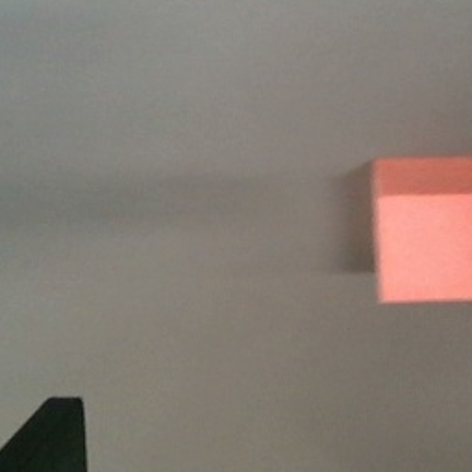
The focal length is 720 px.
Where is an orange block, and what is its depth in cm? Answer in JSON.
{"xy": [434, 202], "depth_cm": 37.0}
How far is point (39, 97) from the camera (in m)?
0.411
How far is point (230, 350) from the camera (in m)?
0.468
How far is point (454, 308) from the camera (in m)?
0.455
